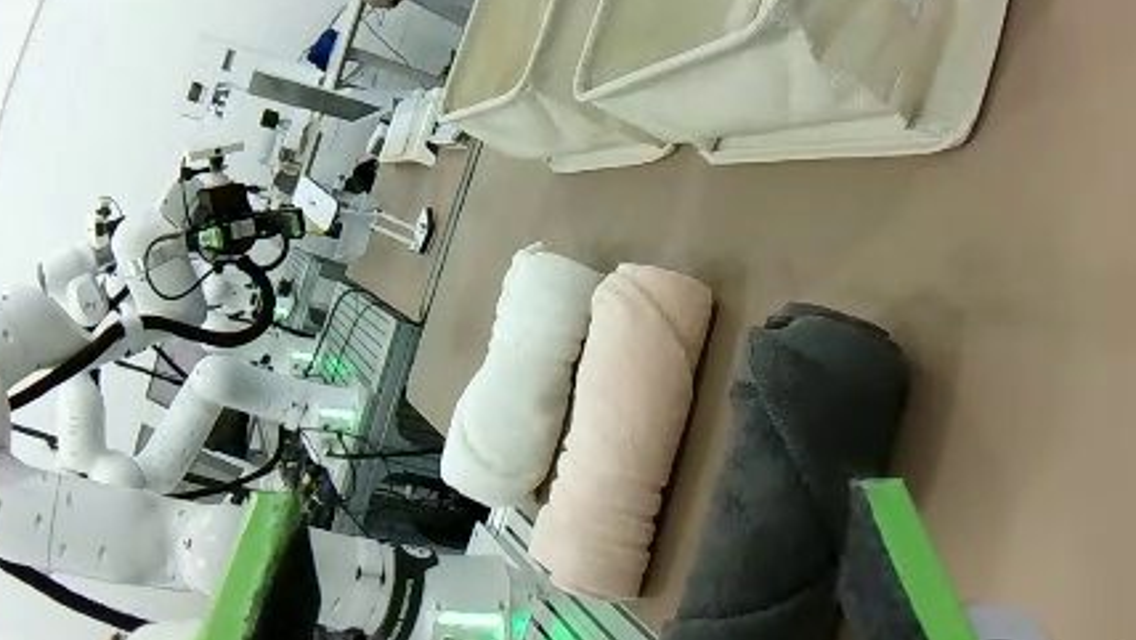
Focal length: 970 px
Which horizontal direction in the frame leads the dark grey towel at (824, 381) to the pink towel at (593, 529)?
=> left
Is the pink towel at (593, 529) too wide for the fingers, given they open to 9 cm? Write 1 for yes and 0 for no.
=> 0
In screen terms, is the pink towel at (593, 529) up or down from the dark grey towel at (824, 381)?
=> down
